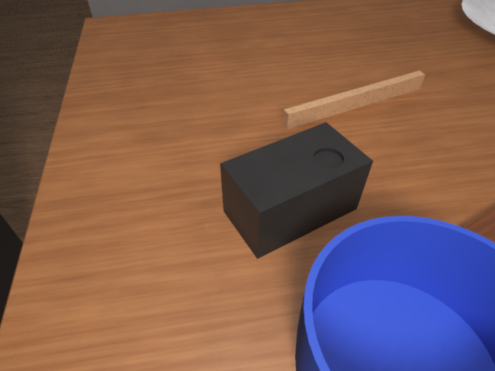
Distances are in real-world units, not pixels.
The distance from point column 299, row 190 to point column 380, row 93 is 8in.
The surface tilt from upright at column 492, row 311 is 2°.
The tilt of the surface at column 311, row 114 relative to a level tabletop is 90°.
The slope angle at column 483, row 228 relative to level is 0°.
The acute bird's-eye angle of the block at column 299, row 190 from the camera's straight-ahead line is 59°.
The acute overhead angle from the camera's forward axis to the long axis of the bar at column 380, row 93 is 65°.
